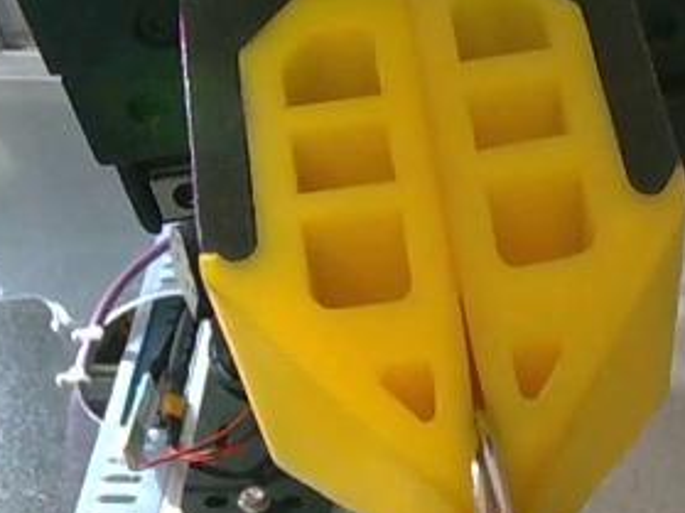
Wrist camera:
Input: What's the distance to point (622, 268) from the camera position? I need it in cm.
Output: 9.2 centimeters
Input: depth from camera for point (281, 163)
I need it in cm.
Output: 10.2 centimeters
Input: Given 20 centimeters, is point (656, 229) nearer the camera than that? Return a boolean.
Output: true
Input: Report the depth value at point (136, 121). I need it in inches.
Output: 5.9 inches
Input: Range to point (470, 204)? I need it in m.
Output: 0.097 meters
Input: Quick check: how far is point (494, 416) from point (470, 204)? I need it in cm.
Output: 2.2 centimeters
